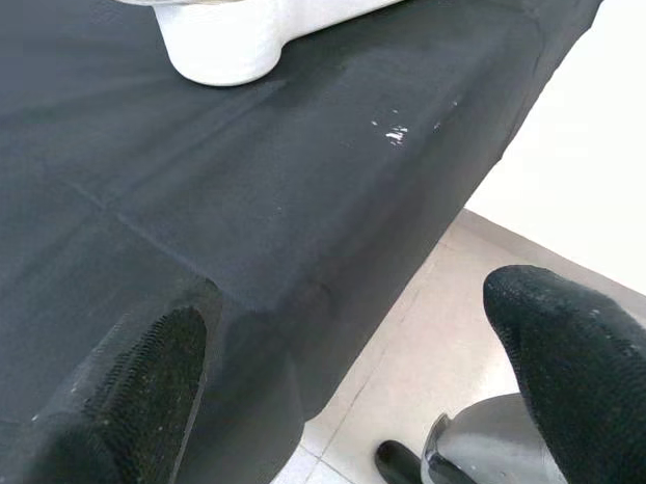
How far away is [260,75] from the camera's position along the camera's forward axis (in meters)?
0.222

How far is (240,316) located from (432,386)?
0.859 metres

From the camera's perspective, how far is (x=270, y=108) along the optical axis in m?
0.210

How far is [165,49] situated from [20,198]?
11.4 centimetres

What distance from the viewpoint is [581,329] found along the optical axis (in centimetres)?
7.1

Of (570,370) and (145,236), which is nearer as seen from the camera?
(570,370)

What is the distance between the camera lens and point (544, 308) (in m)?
0.079

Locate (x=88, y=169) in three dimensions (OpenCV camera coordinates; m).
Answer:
(-0.099, -0.031, 0.179)

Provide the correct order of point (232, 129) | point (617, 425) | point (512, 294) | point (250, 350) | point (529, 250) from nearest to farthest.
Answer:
point (617, 425)
point (512, 294)
point (250, 350)
point (232, 129)
point (529, 250)

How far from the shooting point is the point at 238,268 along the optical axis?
0.159m

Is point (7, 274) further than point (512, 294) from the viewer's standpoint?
Yes

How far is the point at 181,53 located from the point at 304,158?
0.275ft

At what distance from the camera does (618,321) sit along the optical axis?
0.068 metres

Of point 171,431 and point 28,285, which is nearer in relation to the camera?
point 171,431

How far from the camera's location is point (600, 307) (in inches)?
2.82

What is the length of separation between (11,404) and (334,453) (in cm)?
79.4

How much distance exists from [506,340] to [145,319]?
0.072 m

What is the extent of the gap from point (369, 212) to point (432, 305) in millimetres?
902

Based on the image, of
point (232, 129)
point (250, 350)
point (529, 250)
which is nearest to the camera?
point (250, 350)

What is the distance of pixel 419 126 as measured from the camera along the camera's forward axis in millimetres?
216

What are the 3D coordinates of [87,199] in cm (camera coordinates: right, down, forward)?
(-9.4, -1.7, 17.0)

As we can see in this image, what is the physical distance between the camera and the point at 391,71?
24.1 centimetres

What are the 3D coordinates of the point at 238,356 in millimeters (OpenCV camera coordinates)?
(-28, 38, 141)
